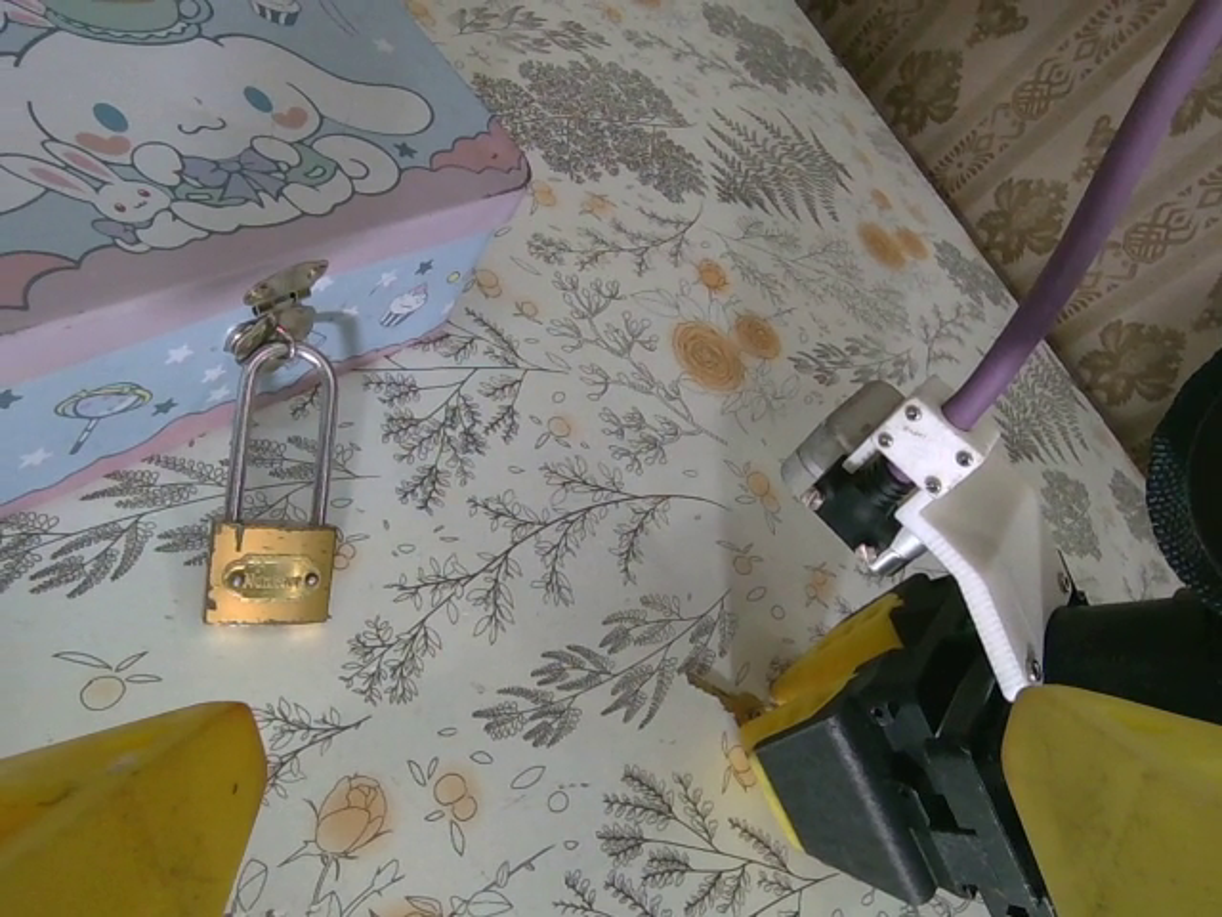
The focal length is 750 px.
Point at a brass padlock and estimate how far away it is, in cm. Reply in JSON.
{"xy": [270, 568], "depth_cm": 18.7}
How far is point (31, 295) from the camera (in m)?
0.14
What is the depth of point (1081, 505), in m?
0.46
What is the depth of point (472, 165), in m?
0.21
